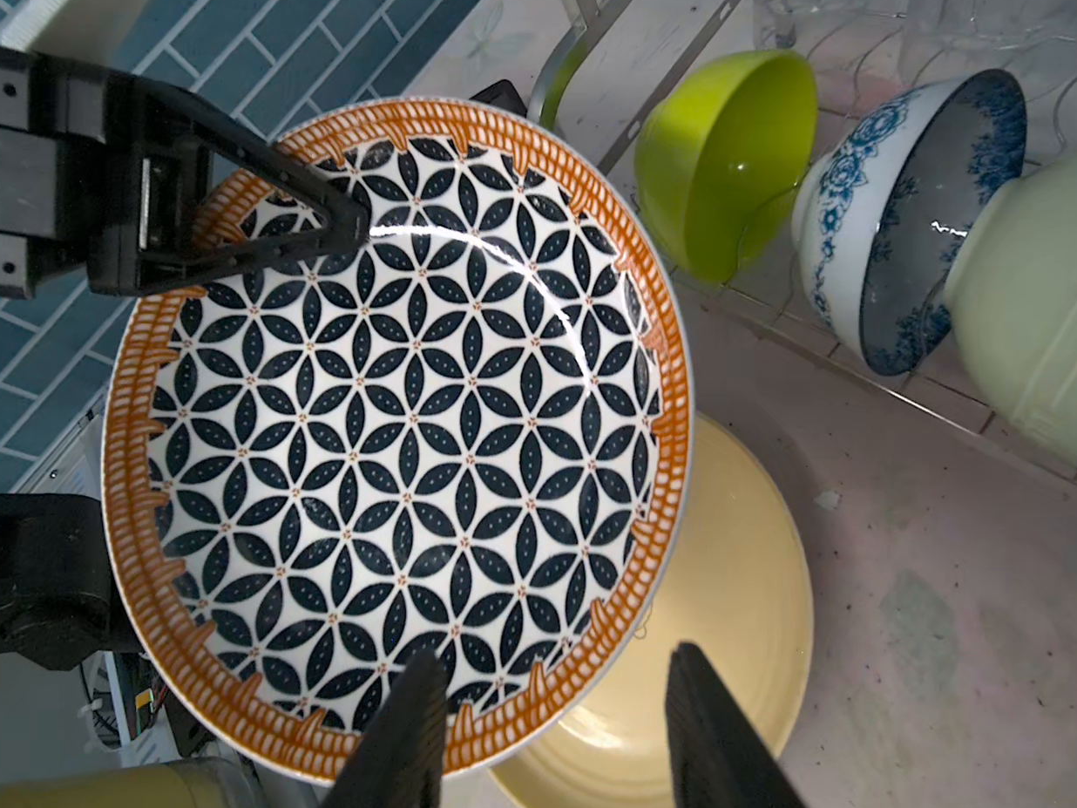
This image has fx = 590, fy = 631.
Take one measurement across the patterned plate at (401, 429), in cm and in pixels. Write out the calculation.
Physical size ~ 21.0 cm
Edge pixels: (183, 700), (622, 203)
Apparent size = sqrt((622 - 183)**2 + (700 - 203)**2) = 663 px
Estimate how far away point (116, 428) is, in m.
0.211
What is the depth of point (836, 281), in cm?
22.6
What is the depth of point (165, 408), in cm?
22.0
